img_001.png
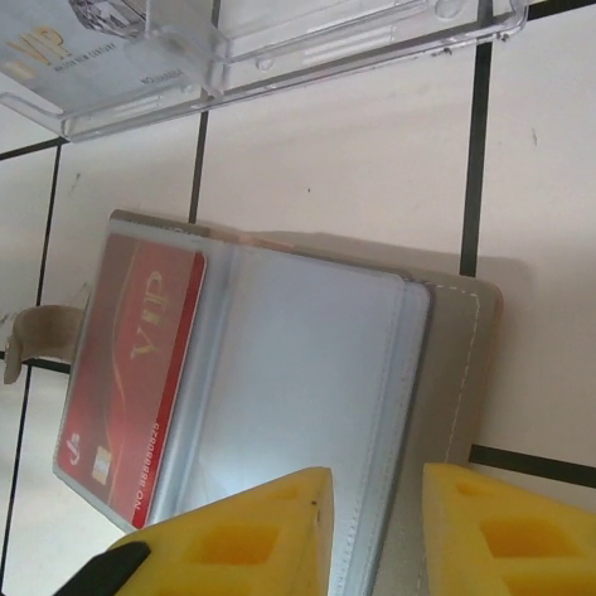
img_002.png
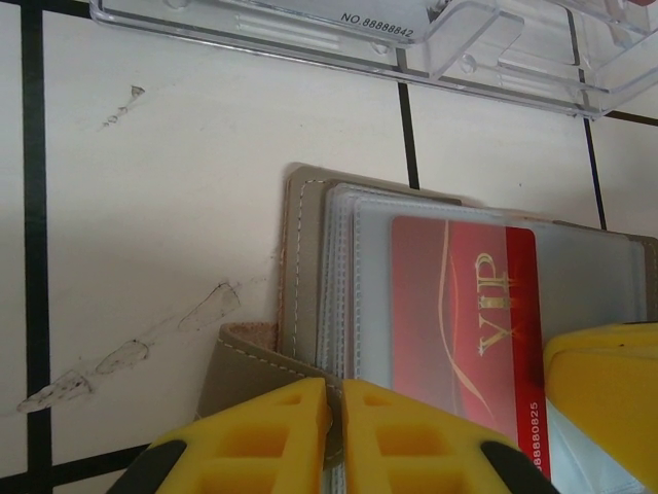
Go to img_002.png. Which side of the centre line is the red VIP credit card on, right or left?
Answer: Right
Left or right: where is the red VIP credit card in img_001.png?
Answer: Left
